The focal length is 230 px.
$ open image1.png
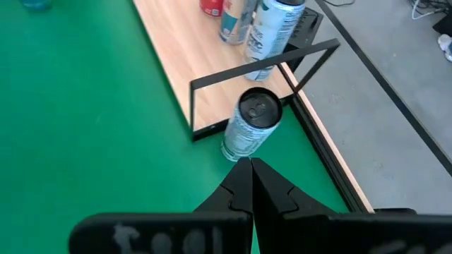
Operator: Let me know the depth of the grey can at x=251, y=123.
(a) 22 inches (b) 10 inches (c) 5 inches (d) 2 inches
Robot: (b)
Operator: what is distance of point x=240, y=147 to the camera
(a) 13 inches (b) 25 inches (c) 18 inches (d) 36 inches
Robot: (a)
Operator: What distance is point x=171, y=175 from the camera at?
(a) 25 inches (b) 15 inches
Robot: (b)
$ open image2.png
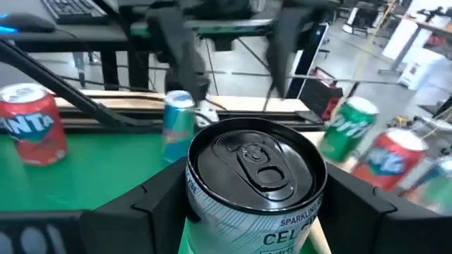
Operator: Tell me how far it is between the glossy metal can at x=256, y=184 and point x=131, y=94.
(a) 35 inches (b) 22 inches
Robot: (b)
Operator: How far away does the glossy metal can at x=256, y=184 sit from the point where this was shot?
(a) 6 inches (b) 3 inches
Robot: (b)
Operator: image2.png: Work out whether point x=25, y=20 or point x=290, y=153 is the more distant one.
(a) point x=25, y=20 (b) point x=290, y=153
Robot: (a)
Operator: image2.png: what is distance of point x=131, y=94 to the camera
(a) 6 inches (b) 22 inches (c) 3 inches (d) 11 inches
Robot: (b)
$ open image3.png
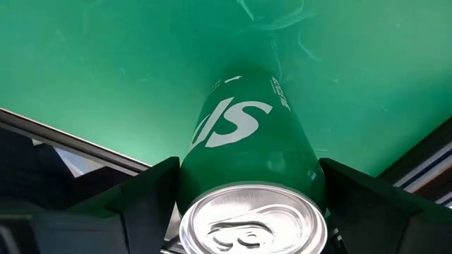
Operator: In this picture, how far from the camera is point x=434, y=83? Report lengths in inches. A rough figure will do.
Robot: 7 inches
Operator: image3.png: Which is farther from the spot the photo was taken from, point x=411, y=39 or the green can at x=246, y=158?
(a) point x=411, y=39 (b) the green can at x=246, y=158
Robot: (a)
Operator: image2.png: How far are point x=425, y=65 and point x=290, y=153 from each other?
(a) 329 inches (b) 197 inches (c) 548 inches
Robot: (b)
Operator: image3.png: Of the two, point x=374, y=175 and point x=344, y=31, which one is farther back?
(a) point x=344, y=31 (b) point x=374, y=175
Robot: (b)
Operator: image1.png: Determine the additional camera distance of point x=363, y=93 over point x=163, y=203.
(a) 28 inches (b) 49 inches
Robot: (b)
